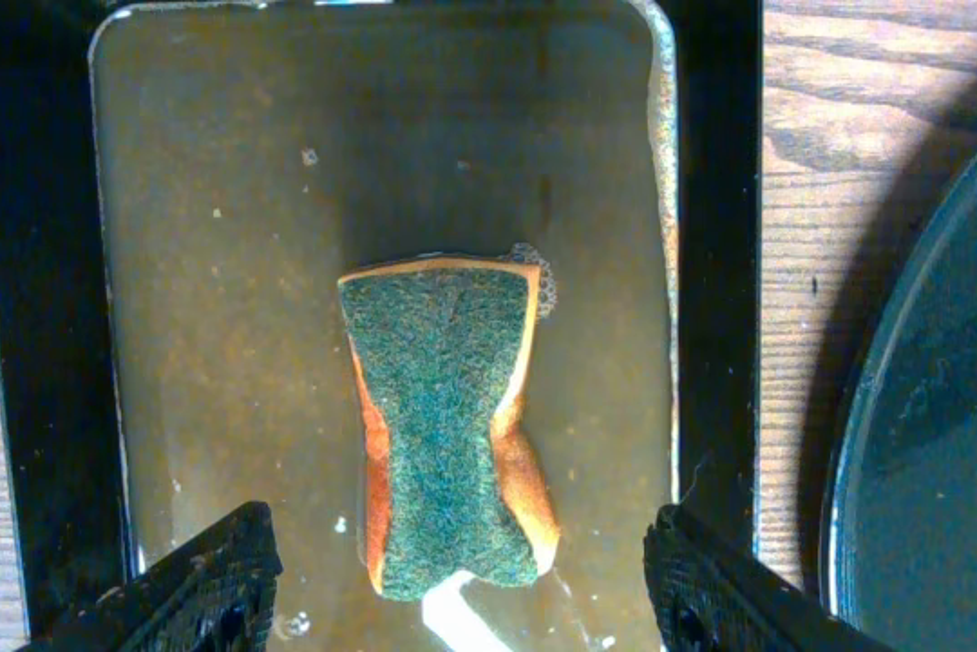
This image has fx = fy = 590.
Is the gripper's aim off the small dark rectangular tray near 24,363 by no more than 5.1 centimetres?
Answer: No
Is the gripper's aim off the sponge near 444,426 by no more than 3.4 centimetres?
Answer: Yes
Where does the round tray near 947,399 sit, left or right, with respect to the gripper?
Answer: Right
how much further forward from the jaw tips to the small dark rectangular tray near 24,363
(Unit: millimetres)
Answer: 54 millimetres
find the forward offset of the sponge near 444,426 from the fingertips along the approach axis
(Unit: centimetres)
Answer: 5.4 centimetres
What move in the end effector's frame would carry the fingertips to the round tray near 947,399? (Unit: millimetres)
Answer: Right 153 millimetres, down 28 millimetres, forward 84 millimetres
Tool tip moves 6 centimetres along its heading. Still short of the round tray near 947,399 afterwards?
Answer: Yes
